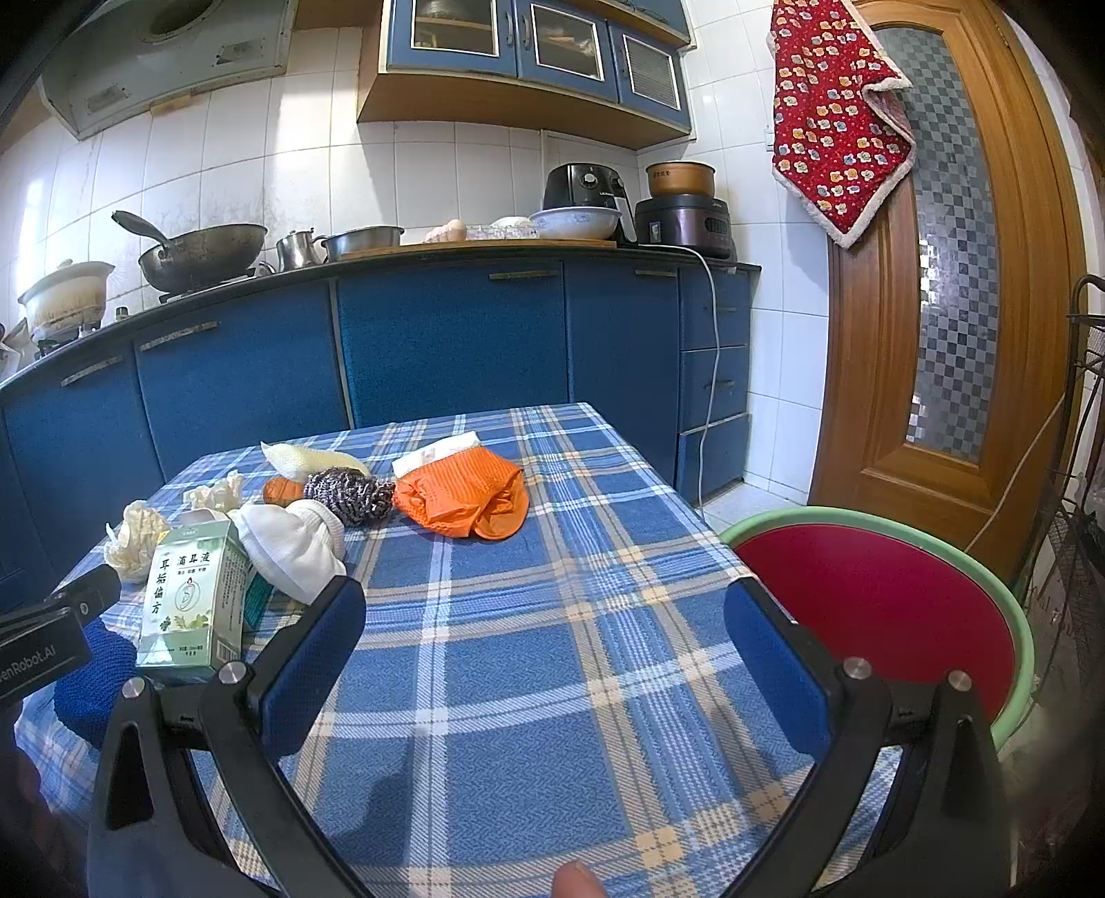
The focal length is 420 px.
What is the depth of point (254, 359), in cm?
56.1
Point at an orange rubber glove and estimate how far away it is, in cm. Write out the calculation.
Position in the image: (469, 490)
Edge pixels: (395, 488), (527, 494)
Span in the image = √((527 - 395)² + (494 - 488)²) = 132 px
Actual span ≈ 9.2 cm
Distance = focal length · actual span / span in the image = 420 · 9.2 / 132 = 29.3 cm
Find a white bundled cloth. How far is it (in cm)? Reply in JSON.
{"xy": [293, 547], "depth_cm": 18.2}
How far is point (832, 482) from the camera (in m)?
1.11
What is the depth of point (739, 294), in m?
1.19
